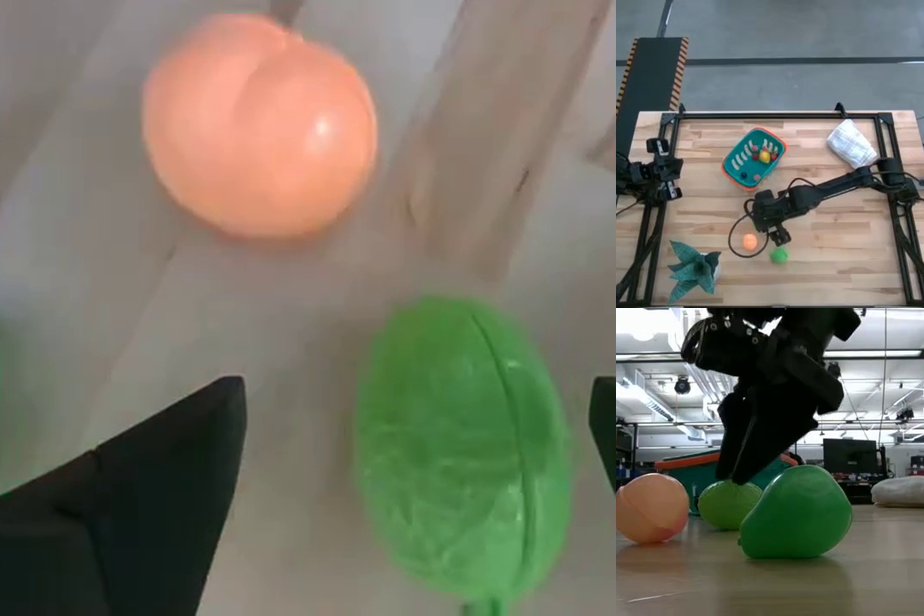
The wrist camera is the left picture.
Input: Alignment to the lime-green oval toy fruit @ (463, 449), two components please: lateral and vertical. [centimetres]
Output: 0.6 right, then 1.2 down
